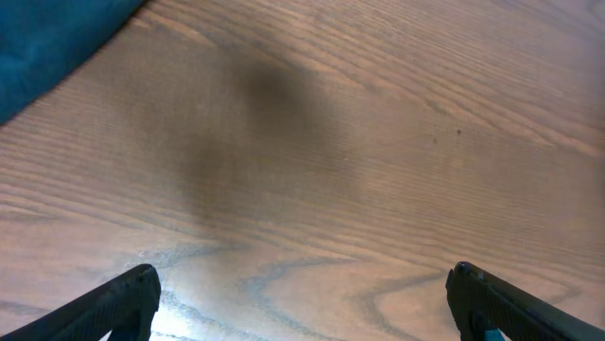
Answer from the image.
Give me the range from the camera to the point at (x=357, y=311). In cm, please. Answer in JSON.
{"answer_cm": 29}
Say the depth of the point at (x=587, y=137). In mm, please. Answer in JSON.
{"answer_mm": 428}
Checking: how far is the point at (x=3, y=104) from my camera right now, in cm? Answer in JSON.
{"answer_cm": 22}
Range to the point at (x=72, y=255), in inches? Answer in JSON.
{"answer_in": 9}
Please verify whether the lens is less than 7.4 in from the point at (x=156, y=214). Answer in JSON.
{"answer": false}
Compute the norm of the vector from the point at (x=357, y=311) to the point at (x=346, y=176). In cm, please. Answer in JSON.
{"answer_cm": 13}
